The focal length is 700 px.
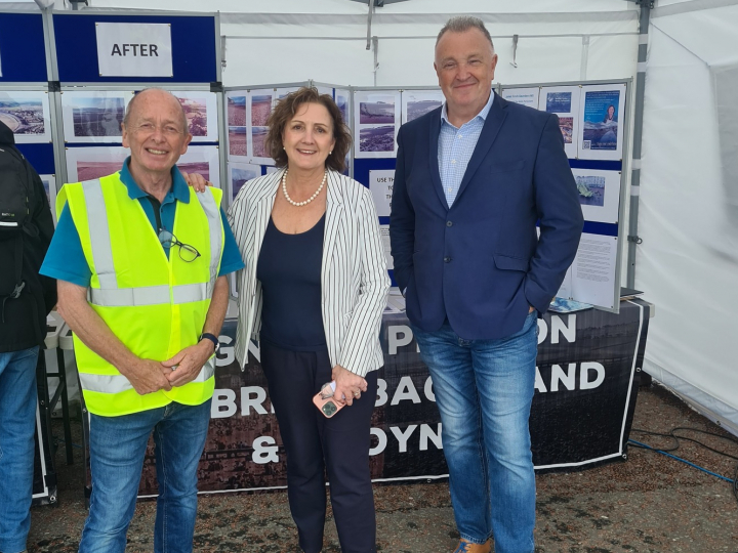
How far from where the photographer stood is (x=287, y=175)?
2.30 meters

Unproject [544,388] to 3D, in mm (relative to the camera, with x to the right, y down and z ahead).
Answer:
(846, 540, 3405)

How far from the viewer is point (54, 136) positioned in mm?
3288

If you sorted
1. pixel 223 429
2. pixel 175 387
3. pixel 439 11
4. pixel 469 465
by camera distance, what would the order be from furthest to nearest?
pixel 439 11
pixel 223 429
pixel 469 465
pixel 175 387

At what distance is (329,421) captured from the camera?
2250 mm

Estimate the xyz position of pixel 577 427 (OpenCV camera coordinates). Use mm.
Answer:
(1032, 748, 3503)

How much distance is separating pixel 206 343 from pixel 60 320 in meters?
1.51

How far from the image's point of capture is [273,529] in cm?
298

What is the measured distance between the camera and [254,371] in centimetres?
316

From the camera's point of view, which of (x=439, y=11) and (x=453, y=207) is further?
(x=439, y=11)

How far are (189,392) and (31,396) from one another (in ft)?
3.25

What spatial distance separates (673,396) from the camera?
4.68 meters

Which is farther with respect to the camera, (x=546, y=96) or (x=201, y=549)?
(x=546, y=96)

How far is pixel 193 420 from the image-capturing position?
2136 mm

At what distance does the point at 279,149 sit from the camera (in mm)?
2318

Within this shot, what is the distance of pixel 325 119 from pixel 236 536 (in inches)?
70.9

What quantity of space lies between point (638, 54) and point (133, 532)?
4.26 m

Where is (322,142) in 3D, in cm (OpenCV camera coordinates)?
(-14, -42, 218)

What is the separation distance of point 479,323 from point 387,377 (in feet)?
3.44

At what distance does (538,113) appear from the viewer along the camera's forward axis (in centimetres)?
233

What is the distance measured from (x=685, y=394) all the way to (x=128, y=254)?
388cm

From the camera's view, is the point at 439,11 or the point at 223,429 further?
the point at 439,11

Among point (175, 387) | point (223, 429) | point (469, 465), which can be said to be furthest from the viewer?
point (223, 429)
